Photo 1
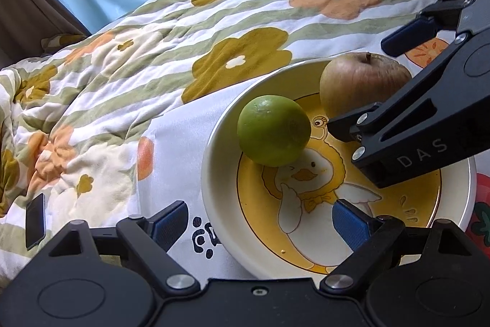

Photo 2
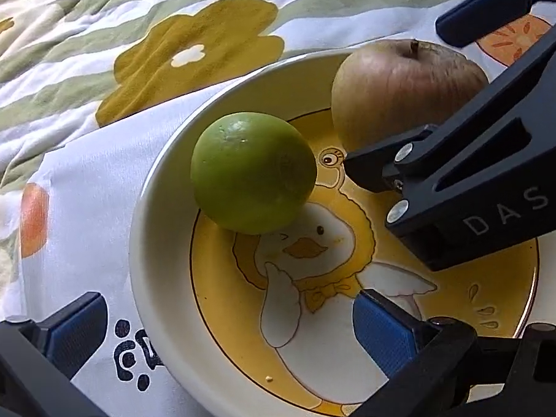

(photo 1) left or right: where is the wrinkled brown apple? Right.
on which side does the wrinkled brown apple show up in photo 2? Right.
